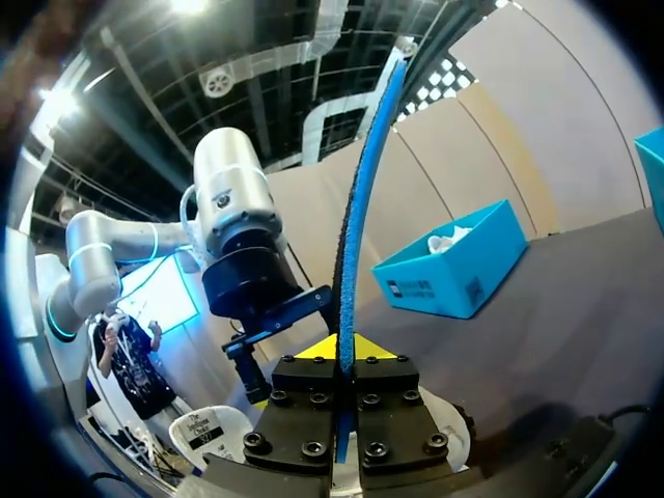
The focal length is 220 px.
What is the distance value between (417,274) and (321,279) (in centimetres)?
127.7

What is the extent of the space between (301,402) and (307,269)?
1604 millimetres

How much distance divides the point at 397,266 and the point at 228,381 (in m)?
2.00

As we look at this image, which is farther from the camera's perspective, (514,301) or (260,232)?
(514,301)

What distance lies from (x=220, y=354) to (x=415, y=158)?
101.86 inches

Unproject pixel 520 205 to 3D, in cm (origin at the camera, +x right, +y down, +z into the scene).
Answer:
(172.4, -48.9, 162.7)

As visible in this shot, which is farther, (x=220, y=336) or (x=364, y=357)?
(x=220, y=336)

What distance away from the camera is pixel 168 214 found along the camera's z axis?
405.0 cm

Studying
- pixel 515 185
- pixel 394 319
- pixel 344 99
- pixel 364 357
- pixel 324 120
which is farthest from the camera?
pixel 324 120

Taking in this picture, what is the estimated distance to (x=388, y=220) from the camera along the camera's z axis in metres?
1.91

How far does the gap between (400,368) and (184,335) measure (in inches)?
84.97

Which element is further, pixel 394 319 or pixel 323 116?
pixel 323 116

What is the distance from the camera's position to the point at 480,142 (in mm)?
1638

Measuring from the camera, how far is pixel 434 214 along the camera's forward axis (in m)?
1.88

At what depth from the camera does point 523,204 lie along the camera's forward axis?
1.61 m

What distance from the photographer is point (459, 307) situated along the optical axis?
36.8cm

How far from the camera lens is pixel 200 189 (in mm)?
214

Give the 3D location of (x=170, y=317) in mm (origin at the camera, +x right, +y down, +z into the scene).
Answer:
(-1594, 569, 1441)

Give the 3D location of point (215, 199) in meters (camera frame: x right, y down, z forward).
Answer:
(-0.141, -0.060, 0.199)

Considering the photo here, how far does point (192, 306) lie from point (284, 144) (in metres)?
4.57

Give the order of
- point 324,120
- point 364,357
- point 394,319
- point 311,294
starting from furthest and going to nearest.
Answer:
1. point 324,120
2. point 394,319
3. point 311,294
4. point 364,357

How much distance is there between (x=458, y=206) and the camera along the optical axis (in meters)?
1.83

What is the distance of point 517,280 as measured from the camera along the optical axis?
0.34 m
